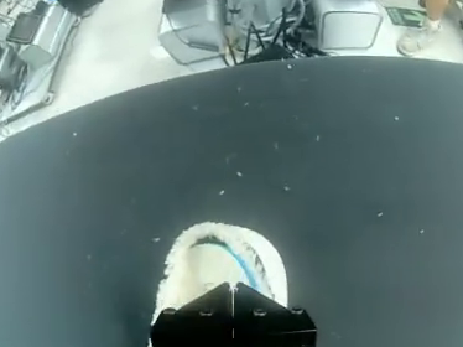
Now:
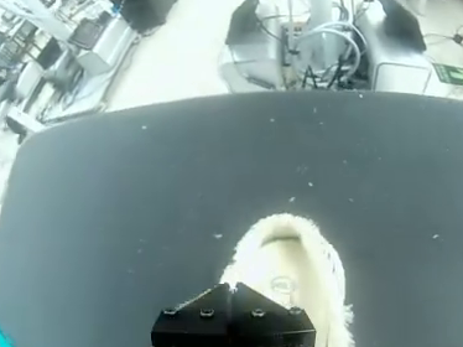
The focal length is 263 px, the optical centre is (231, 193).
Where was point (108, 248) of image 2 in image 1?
[66, 262]
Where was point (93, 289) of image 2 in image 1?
[63, 303]
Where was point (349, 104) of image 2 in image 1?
[284, 78]
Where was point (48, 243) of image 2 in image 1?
[16, 264]
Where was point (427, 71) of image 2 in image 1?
[378, 16]
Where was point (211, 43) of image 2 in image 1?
[149, 14]
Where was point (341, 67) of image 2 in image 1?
[285, 19]
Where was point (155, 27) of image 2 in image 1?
[93, 6]
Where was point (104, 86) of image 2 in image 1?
[49, 76]
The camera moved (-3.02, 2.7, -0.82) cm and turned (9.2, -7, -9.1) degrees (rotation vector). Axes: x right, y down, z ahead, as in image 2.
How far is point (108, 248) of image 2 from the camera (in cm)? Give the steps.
In image 1: (66, 262)
Lens distortion: too large to triangulate
Depth by eye ≈ 24.3 cm
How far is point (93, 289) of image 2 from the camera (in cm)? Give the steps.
In image 1: (63, 303)
Lens distortion: too large to triangulate
Depth by eye ≈ 23.4 cm
